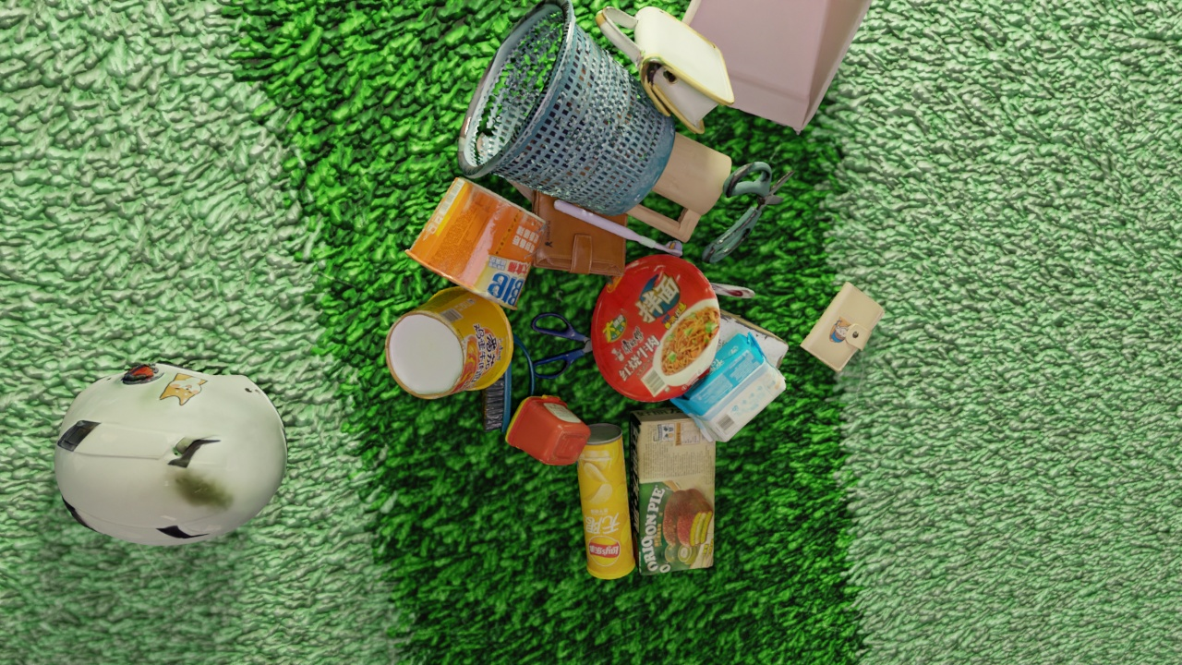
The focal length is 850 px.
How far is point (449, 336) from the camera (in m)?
0.994
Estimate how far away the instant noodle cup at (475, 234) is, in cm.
100.9
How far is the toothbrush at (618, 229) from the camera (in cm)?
109.0
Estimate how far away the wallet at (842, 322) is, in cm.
123.7
